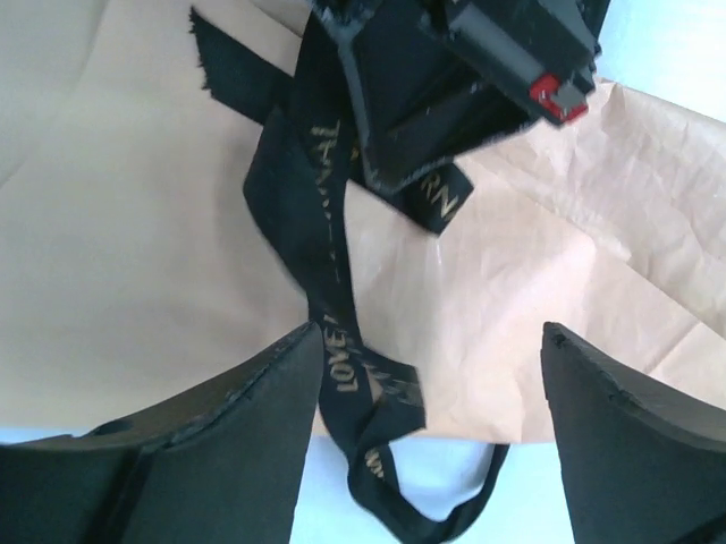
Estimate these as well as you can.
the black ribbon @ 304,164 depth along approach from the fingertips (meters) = 0.06
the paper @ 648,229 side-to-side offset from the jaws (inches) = 4 right
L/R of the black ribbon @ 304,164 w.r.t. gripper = left
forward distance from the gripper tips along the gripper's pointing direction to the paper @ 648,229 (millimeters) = 73
